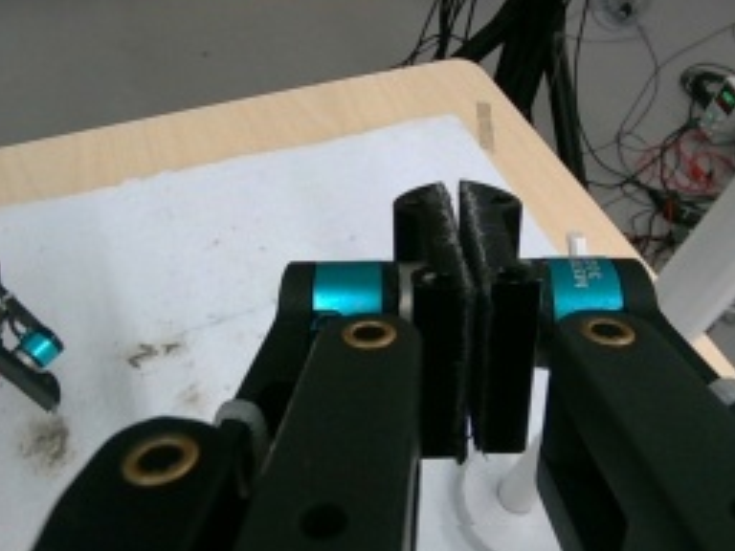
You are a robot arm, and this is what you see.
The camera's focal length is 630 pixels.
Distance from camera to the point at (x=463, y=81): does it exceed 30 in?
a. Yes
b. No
b
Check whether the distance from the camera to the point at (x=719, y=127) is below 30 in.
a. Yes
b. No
b
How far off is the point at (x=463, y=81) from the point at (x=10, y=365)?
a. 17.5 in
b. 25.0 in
a
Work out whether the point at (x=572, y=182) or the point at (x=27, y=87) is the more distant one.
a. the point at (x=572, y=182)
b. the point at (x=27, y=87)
b
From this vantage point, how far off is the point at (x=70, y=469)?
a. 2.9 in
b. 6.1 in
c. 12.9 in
c
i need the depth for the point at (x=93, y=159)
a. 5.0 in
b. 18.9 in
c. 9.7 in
b
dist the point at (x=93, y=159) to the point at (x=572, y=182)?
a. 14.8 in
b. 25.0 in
a
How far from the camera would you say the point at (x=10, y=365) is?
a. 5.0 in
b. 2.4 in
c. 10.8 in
c
